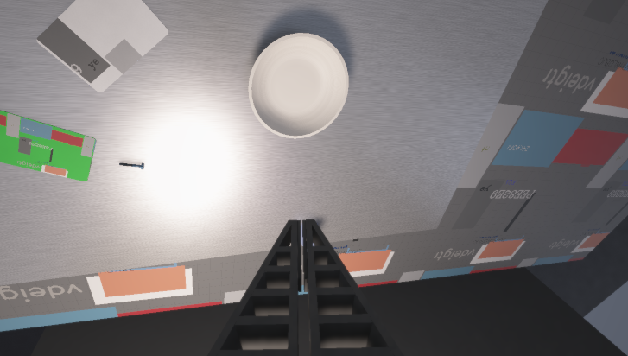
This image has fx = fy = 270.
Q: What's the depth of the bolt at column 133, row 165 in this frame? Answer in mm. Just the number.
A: 269
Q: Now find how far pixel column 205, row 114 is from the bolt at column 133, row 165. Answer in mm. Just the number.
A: 94
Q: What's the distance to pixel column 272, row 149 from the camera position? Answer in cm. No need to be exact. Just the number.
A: 31
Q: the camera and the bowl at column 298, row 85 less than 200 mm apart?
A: nope
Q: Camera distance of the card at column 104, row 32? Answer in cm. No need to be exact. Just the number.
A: 21
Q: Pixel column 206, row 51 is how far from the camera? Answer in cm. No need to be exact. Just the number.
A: 24
